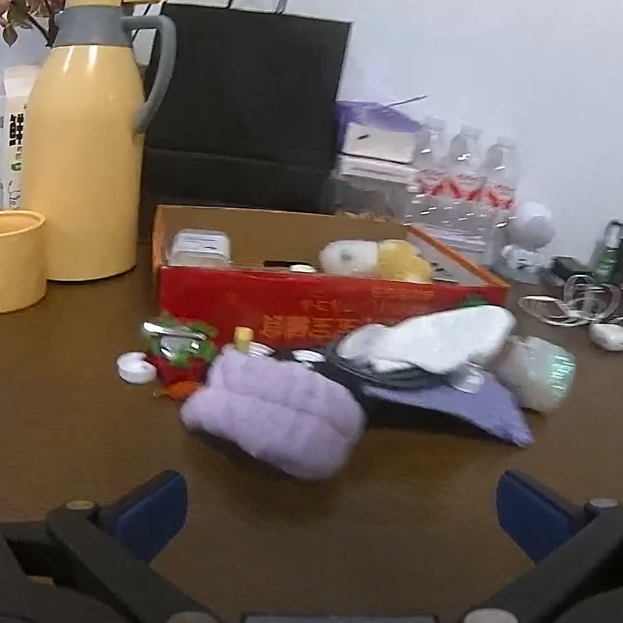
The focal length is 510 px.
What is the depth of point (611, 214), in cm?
83.4
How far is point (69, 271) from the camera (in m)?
0.463
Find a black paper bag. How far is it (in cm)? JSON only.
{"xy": [244, 105], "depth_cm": 57.5}
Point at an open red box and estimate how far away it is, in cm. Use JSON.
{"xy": [319, 297], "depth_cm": 41.1}
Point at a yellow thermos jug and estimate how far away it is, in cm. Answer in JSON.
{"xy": [90, 153], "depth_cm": 42.6}
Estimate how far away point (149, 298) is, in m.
0.474
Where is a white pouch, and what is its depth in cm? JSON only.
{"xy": [436, 338], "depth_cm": 35.7}
